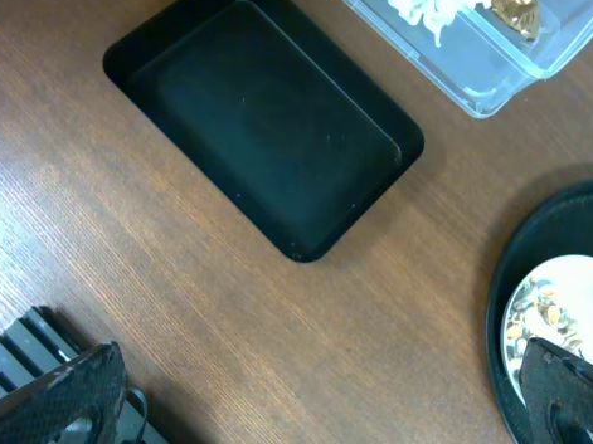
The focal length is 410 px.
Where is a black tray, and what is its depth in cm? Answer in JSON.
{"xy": [266, 105], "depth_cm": 42.7}
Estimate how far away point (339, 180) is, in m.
0.43
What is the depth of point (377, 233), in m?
0.42
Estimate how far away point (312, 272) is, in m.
0.40
